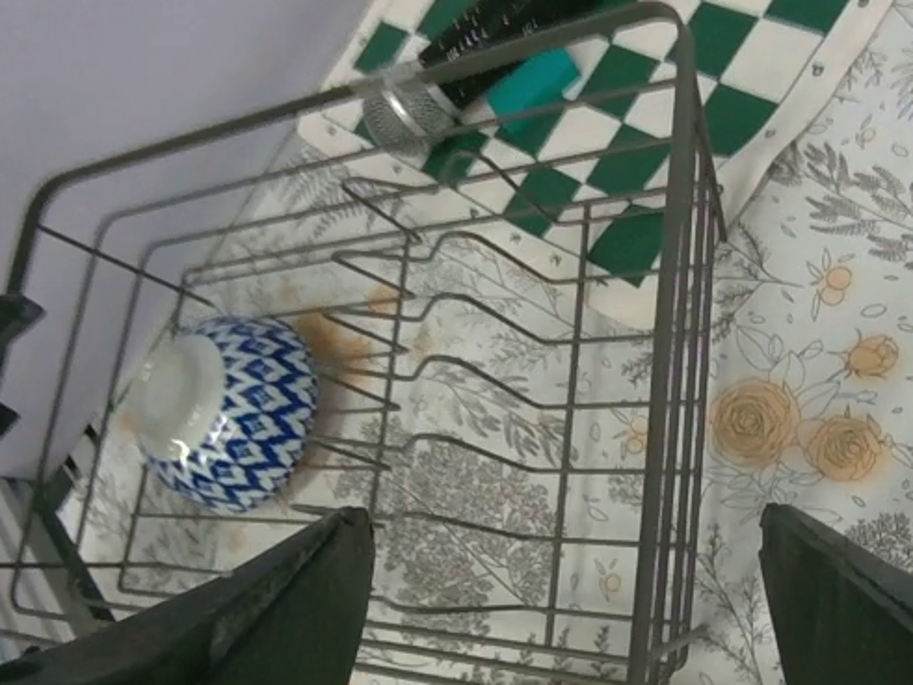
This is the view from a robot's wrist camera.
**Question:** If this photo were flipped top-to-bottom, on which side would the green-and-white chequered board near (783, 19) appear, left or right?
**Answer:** right

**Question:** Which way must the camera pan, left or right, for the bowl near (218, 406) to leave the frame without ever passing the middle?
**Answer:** right

